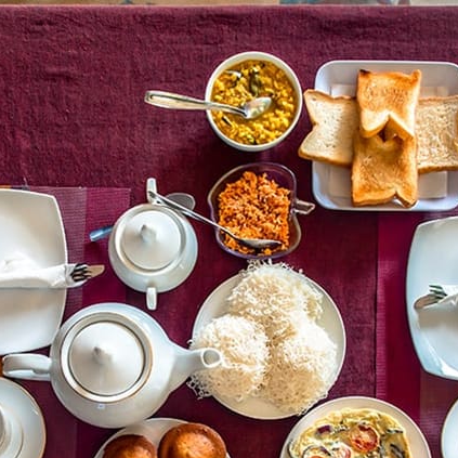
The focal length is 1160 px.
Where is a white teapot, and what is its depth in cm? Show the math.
Location: (112, 365)
Opposite edges: (1, 367), (220, 363)
Apparent span = √((220 - 1)² + (367 - 363)²) = 219 px
Real span ≈ 25.5 cm
Distance from the camera = focal length · real span / apparent span = 1160 · 25.5 / 219 = 135.1 cm
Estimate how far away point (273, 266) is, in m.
1.489
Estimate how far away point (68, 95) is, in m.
1.552
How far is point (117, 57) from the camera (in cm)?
155.4
